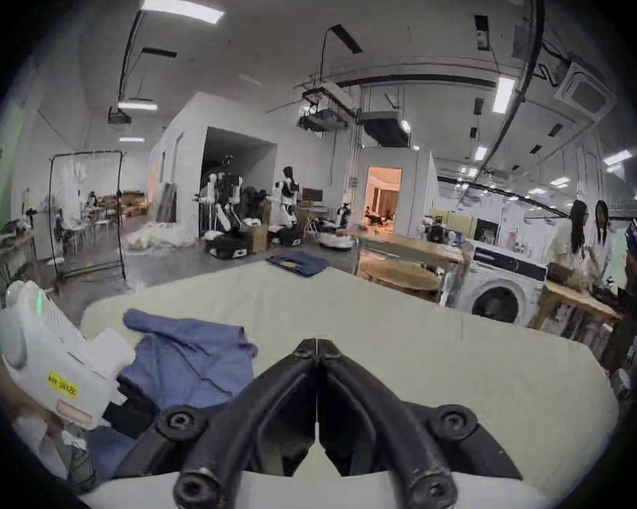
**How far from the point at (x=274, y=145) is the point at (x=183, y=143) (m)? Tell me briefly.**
The 3D distance between the point at (x=183, y=143) and the point at (x=274, y=145) comes to 2.29 meters.

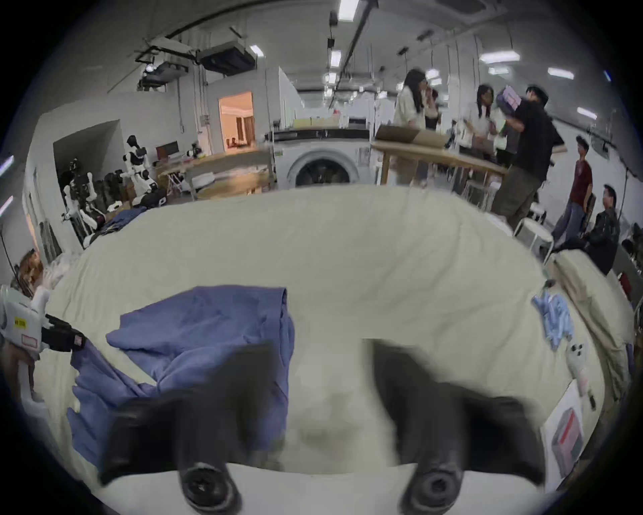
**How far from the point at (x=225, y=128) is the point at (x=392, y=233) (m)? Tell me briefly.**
The 3D distance between the point at (x=392, y=233) and the point at (x=225, y=128) comes to 6.72 meters.

